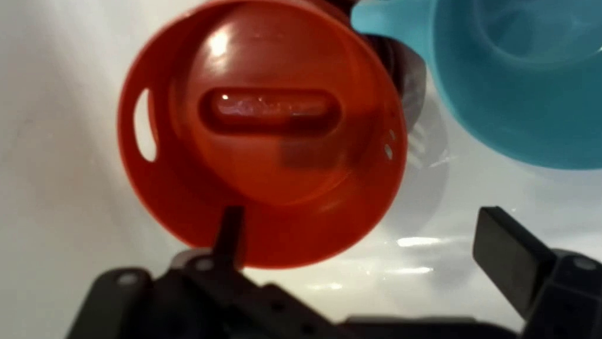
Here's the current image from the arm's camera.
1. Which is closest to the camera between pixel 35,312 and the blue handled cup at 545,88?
blue handled cup at 545,88
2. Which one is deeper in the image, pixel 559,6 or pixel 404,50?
pixel 404,50
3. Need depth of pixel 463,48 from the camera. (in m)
0.174
